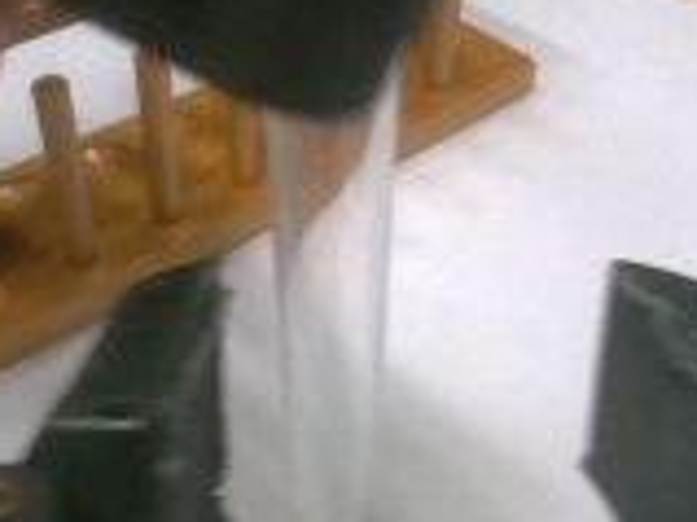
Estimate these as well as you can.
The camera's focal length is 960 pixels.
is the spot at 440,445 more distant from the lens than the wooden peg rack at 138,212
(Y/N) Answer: N
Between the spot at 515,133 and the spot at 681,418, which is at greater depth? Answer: The spot at 515,133
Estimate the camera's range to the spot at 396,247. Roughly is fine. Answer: Approx. 31 cm
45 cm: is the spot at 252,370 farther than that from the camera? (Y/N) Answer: N
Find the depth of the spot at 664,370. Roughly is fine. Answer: Approx. 9 cm
